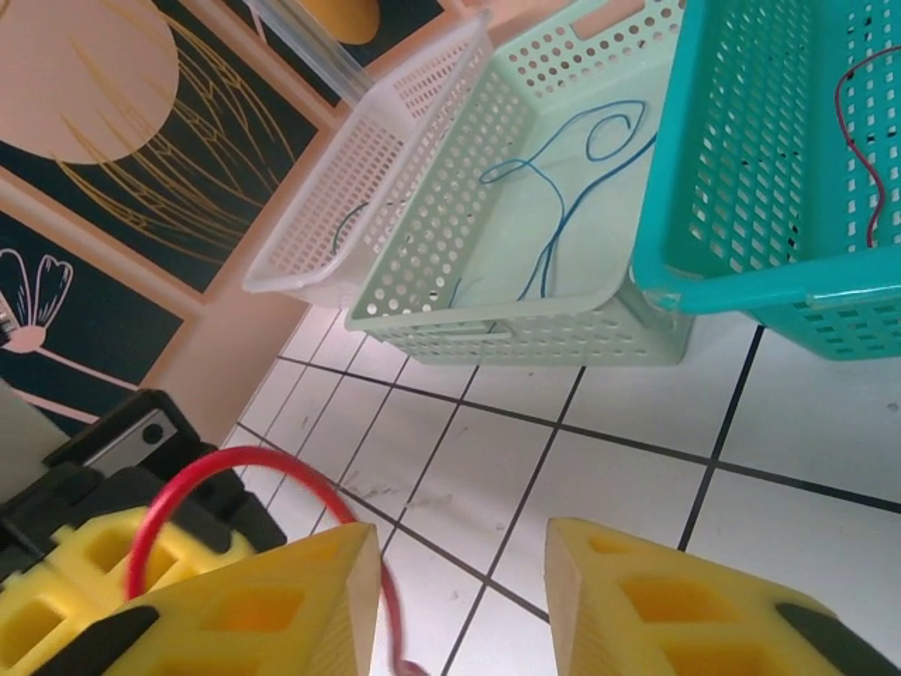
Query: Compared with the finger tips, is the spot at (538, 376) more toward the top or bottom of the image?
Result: The spot at (538, 376) is nearer the top of the image than the finger tips.
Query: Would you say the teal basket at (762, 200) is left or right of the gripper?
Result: For the teal basket at (762, 200), it's right.
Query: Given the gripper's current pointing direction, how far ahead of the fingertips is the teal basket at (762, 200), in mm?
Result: That'd be 203 mm.
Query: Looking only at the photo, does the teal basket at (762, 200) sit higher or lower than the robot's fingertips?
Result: In the photo, the teal basket at (762, 200) appears higher than the robot's fingertips.
